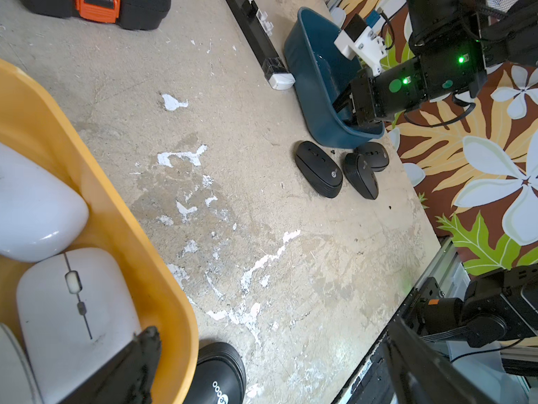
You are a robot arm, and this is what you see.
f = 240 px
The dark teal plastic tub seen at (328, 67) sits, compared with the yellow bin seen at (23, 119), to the right in the photo.
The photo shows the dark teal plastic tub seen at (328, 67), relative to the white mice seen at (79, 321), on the right.
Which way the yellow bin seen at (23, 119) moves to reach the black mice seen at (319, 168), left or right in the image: right.
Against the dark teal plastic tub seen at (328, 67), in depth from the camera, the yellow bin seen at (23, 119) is closer.
